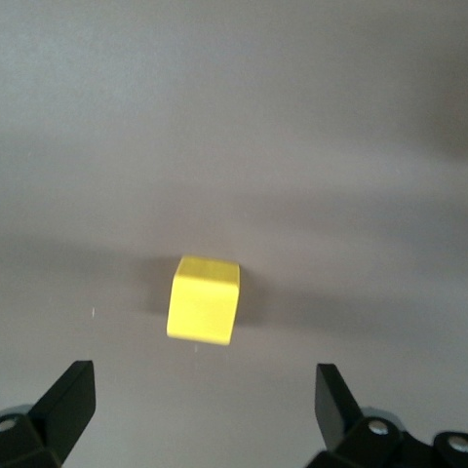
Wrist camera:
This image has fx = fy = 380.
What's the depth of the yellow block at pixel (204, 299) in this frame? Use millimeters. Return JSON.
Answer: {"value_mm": 280}
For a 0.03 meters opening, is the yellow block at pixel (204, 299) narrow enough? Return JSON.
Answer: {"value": false}
